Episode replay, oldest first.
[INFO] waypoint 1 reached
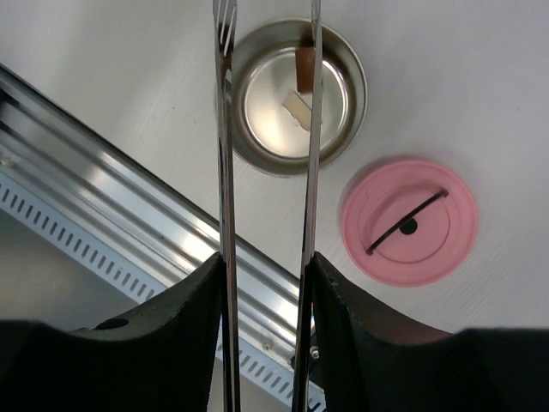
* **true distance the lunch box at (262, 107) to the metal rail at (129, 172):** 15.7 cm
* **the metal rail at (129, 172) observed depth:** 35.2 cm
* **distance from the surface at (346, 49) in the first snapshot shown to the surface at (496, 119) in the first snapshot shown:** 15.0 cm
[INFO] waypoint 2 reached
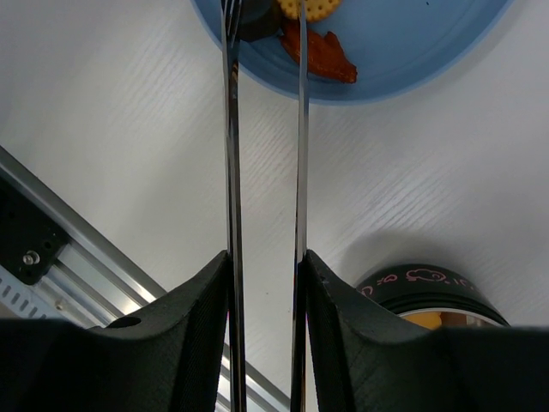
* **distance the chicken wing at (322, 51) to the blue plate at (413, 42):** 5.8 cm
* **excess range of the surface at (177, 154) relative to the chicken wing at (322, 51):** 5.6 cm
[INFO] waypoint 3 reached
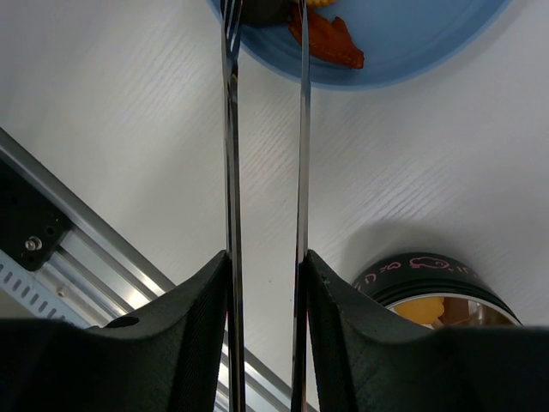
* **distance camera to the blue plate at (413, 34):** 21.1 cm
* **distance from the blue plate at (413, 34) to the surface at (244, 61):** 11.2 cm
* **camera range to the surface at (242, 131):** 25.3 cm
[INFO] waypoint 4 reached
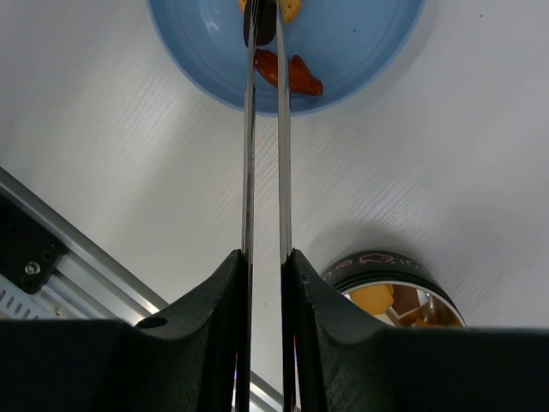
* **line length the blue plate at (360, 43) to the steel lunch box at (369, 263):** 16.7 cm
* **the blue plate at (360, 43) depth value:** 25.0 cm
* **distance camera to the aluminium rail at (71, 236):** 33.3 cm
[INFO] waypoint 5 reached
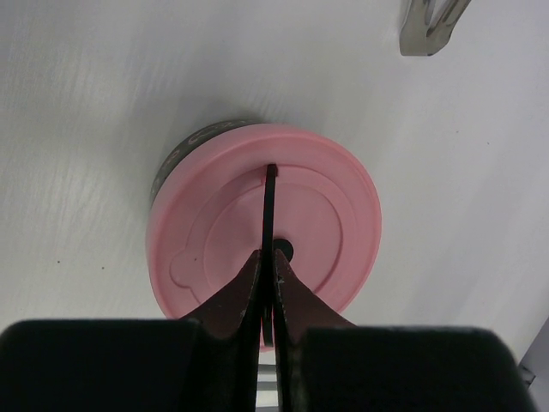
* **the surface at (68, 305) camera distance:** 21.6 cm
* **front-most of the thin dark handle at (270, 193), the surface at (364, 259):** The thin dark handle at (270, 193)
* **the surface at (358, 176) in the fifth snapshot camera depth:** 17.2 cm
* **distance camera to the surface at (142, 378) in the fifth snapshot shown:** 3.0 cm
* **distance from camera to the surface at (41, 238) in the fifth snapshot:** 19.7 cm
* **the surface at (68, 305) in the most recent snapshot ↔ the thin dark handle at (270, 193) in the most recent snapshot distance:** 16.5 cm
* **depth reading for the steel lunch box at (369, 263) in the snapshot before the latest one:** 26.0 cm
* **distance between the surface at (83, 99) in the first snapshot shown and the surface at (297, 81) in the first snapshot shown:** 22.1 cm
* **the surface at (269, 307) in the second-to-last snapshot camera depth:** 32.2 cm
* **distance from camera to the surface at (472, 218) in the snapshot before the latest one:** 27.4 cm
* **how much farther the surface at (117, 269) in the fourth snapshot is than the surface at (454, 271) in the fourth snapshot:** 4.9 cm
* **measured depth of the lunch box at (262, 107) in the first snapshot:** 31.4 cm
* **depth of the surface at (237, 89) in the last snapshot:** 20.9 cm
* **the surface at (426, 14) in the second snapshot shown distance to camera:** 20.5 cm
